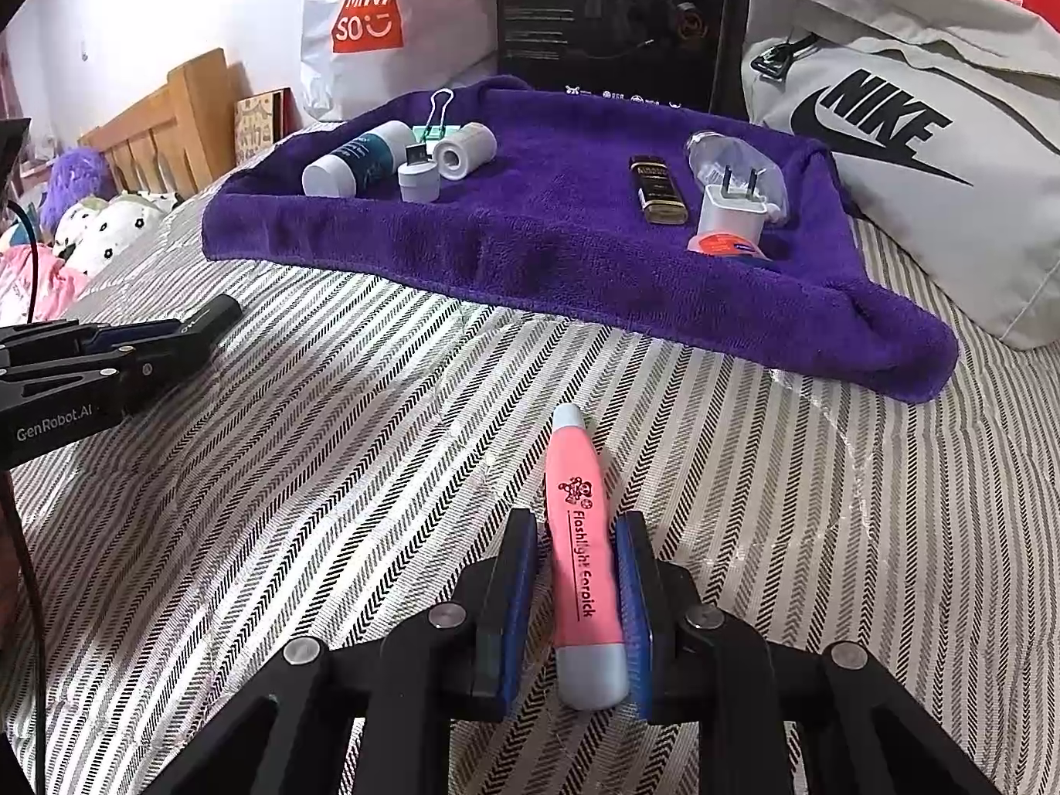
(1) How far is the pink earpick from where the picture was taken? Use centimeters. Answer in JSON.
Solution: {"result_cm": 11}
